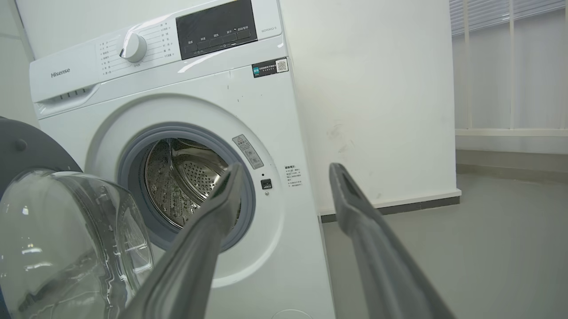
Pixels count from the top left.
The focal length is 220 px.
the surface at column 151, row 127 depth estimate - 484 millimetres
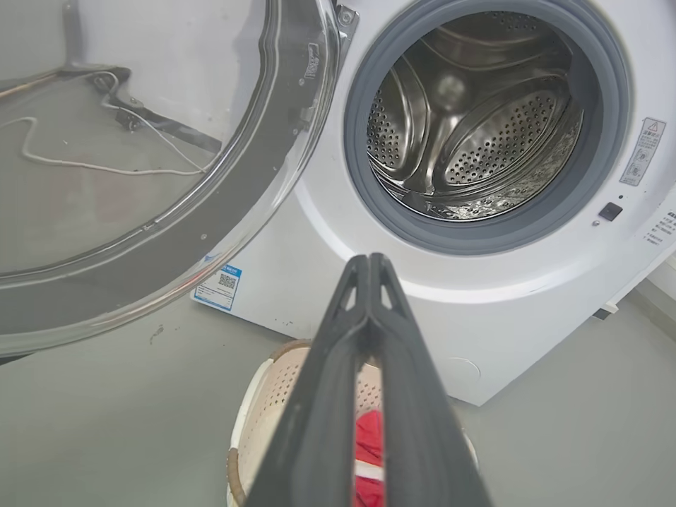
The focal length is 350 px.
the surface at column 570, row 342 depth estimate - 1030 millimetres
